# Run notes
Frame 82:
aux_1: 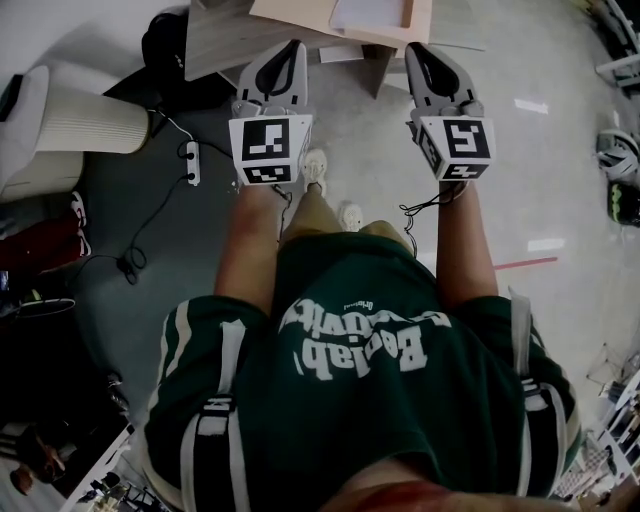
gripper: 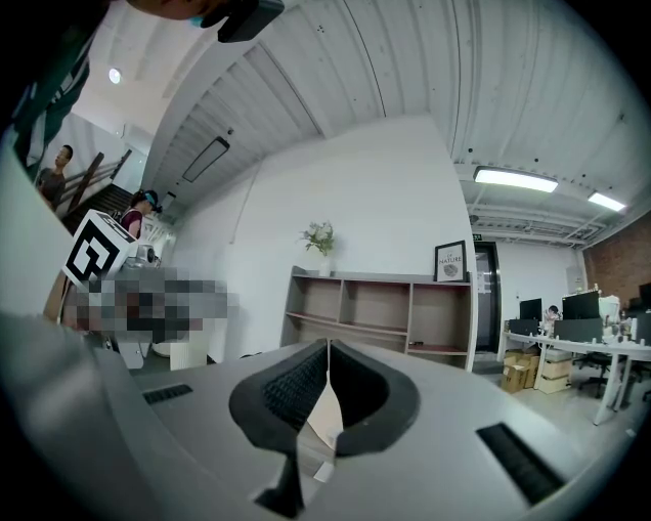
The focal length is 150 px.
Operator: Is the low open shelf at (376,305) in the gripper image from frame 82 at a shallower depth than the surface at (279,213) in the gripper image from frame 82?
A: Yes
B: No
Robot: A: Yes
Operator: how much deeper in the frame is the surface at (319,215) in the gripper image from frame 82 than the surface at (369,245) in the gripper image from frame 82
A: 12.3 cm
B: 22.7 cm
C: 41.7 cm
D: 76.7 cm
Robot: B: 22.7 cm
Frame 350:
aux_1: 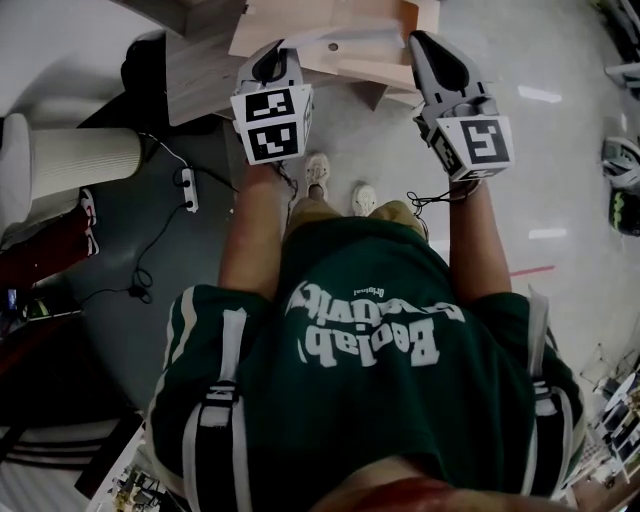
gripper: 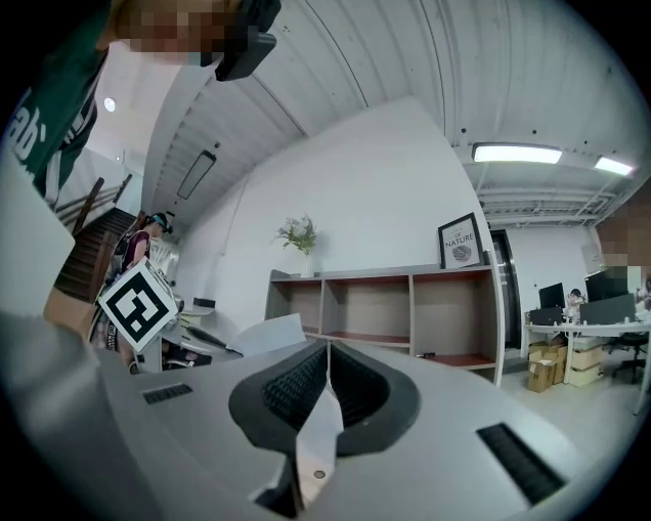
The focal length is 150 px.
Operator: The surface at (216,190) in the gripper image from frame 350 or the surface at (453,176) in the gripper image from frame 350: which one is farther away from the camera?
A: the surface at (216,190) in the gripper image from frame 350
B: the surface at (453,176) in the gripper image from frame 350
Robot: A: the surface at (216,190) in the gripper image from frame 350
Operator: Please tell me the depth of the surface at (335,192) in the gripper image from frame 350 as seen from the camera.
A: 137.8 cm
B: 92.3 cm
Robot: B: 92.3 cm
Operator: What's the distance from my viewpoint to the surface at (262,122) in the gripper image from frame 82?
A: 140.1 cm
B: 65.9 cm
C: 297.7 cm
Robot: A: 140.1 cm
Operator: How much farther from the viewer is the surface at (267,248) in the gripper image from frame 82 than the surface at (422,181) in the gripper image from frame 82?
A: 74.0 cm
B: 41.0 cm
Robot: B: 41.0 cm
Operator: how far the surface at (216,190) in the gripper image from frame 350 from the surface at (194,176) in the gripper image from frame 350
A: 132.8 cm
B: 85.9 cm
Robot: B: 85.9 cm
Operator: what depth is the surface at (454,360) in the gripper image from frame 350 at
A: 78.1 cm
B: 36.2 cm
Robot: B: 36.2 cm
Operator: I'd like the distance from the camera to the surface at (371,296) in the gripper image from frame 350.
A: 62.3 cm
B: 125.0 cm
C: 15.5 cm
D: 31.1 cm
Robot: A: 62.3 cm
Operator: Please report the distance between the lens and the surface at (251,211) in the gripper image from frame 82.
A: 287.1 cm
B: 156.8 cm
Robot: B: 156.8 cm
